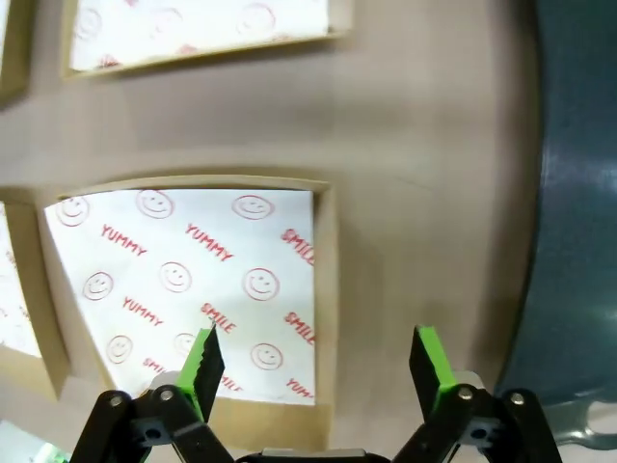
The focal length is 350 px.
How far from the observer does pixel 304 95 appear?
14.7 cm

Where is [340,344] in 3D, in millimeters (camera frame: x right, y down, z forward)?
(17, 56, 181)

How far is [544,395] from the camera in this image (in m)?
0.172

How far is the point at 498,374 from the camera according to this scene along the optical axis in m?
0.181

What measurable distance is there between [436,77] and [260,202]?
9.7 centimetres

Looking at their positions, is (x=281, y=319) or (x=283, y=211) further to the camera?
(x=281, y=319)

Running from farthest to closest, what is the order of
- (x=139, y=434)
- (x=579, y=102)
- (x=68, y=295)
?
(x=68, y=295), (x=579, y=102), (x=139, y=434)

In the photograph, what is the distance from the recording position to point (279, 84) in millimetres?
146

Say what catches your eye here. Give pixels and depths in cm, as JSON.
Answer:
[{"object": "dark tray", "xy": [578, 193], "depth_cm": 13.8}]

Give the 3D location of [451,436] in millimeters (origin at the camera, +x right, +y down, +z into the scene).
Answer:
(39, 54, 80)

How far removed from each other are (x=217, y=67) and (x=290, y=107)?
0.041m

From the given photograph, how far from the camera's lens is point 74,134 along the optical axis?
160mm

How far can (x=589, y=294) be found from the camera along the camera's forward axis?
0.152 meters

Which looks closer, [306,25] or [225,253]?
[306,25]

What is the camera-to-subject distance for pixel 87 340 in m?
0.199

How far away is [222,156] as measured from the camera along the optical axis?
158mm

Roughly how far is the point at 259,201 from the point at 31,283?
0.159 m

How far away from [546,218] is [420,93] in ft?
0.281
